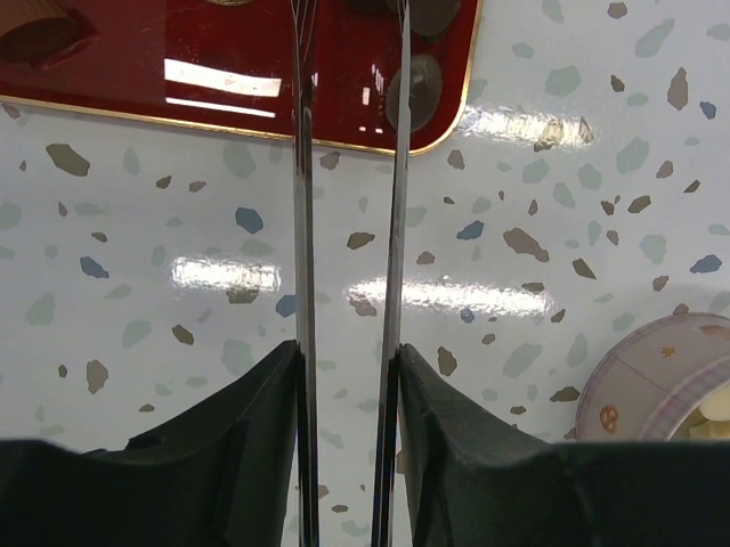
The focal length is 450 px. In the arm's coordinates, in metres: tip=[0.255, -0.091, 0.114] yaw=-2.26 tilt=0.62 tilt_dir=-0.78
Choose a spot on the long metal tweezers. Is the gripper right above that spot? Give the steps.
Long metal tweezers: pixel (305, 284)
Spot straight below the gripper: (342, 280)
Gap right in the image ≈ -0.021 m
Gap up in the image ≈ -0.002 m
Image right, in the arm's axes = (cos(yaw), sin(yaw)) = (cos(-2.26), sin(-2.26)) = (-0.636, -0.772)
Image up, in the arm's axes = (-sin(yaw), cos(yaw)) = (0.772, -0.636)
Move = gap right * image right + gap up * image up = -0.021 * (-0.636, -0.772) + (-0.002) * (0.772, -0.636) = (0.012, 0.017) m
Target = tip + move = (0.255, -0.091) + (0.012, 0.017) = (0.267, -0.074) m
Length of the move = sqrt(0.012^2 + 0.017^2) = 0.021 m
Lined up (within 0.02 m)? 0.021 >= 0.02, so no
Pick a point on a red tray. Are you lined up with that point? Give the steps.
Red tray: pixel (191, 63)
Spot straight below the gripper: (342, 280)
Gap right in the image ≈ -0.073 m
Gap up in the image ≈ 0.110 m
Image right, in the arm's axes = (cos(yaw), sin(yaw)) = (cos(-2.26), sin(-2.26)) = (-0.636, -0.772)
Image up, in the arm's axes = (-sin(yaw), cos(yaw)) = (0.772, -0.636)
Move = gap right * image right + gap up * image up = -0.073 * (-0.636, -0.772) + 0.110 * (0.772, -0.636) = (0.131, -0.014) m
Target = tip + move = (0.255, -0.091) + (0.131, -0.014) = (0.386, -0.105) m
Length of the move = sqrt(0.131^2 + (-0.014)^2) = 0.132 m
Lined up (within 0.02 m)? 0.132 >= 0.02, so no
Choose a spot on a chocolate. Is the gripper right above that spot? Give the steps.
Chocolate: pixel (427, 80)
Spot straight below the gripper: (342, 280)
Gap right in the image ≈ 0.039 m
Gap up in the image ≈ 0.101 m
Image right, in the arm's axes = (cos(yaw), sin(yaw)) = (cos(-2.26), sin(-2.26)) = (-0.636, -0.772)
Image up, in the arm's axes = (-sin(yaw), cos(yaw)) = (0.772, -0.636)
Move = gap right * image right + gap up * image up = 0.039 * (-0.636, -0.772) + 0.101 * (0.772, -0.636) = (0.053, -0.094) m
Target = tip + move = (0.255, -0.091) + (0.053, -0.094) = (0.308, -0.185) m
Length of the move = sqrt(0.053^2 + (-0.094)^2) = 0.108 m
Lined up (within 0.02 m)? 0.108 >= 0.02, so no
